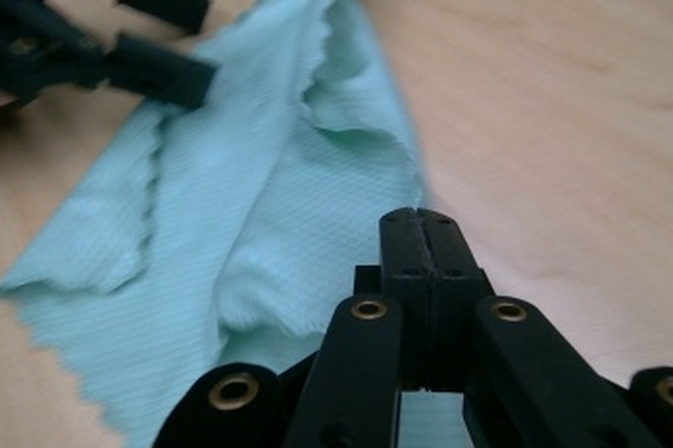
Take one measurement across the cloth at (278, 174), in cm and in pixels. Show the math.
Real size: about 17.3 cm
Endpoints: (81, 378), (385, 65)
Size in the image = sqrt((385 - 81)^2 + (378 - 65)^2) = 436 px
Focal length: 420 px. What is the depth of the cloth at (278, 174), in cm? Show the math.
Distance from the camera = focal length * real size / size in the image = 420 * 17.3 / 436 = 16.7 cm
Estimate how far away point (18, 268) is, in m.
0.159
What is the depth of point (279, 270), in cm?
13.7
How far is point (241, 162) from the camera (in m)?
0.177
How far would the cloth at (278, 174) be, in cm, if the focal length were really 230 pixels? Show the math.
Distance from the camera = focal length * real size / size in the image = 230 * 17.3 / 436 = 9.1 cm
